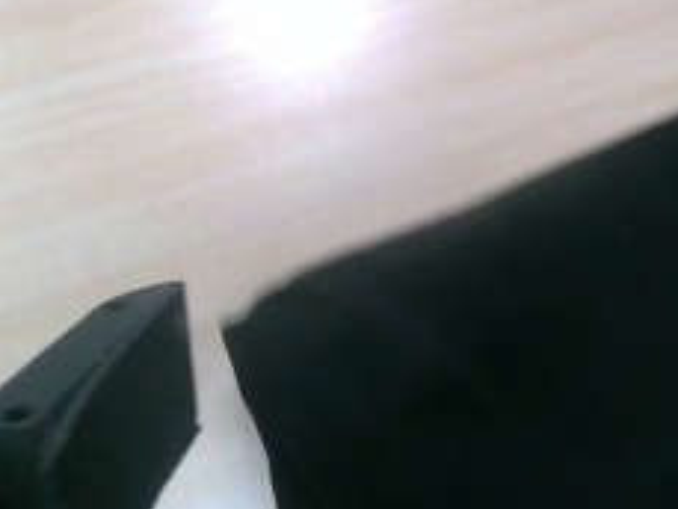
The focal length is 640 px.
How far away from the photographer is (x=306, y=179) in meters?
0.204

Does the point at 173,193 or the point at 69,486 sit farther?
the point at 173,193

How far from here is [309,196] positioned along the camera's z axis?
20.0cm

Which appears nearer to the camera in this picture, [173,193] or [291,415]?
[291,415]

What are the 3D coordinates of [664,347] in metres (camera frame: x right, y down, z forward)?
(0.085, 0.024, 0.161)

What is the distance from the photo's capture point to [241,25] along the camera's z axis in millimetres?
245

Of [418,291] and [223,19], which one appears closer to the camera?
[418,291]

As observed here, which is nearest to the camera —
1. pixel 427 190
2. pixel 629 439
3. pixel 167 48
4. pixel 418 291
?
pixel 629 439

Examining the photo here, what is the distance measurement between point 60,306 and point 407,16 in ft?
0.525

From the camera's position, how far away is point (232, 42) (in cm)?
23.9

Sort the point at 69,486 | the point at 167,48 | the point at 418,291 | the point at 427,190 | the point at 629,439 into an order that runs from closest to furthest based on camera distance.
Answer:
1. the point at 69,486
2. the point at 629,439
3. the point at 418,291
4. the point at 427,190
5. the point at 167,48

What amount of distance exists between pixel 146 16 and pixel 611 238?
185mm

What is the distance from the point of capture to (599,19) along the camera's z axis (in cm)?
24.4

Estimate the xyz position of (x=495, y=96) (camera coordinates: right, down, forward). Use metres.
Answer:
(0.055, -0.055, 0.222)

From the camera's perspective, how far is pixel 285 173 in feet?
0.675

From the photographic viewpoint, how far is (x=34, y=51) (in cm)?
23.9

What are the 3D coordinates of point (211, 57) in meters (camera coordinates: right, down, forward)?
(-0.045, -0.070, 0.235)

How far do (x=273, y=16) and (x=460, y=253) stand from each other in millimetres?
129

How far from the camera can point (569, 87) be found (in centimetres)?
22.4

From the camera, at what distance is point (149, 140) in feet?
0.704

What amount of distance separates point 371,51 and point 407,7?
29mm

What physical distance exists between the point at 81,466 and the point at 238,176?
0.144 metres

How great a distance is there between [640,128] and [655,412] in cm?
10.2
